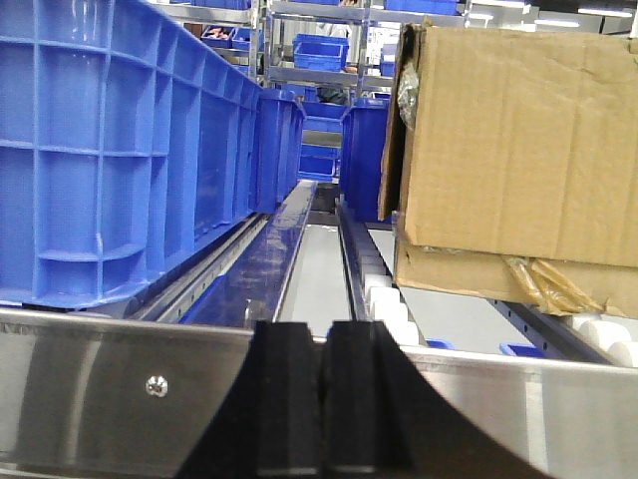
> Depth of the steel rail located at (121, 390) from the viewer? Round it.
The steel rail located at (121, 390) sits about 19 centimeters away.
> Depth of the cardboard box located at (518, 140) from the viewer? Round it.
The cardboard box located at (518, 140) sits about 35 centimeters away.
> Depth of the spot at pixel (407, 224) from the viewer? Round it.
The spot at pixel (407, 224) sits about 36 centimeters away.
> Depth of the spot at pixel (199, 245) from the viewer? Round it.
The spot at pixel (199, 245) sits about 40 centimeters away.
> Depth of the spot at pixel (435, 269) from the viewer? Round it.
The spot at pixel (435, 269) sits about 37 centimeters away.
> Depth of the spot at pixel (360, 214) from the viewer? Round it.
The spot at pixel (360, 214) sits about 70 centimeters away.
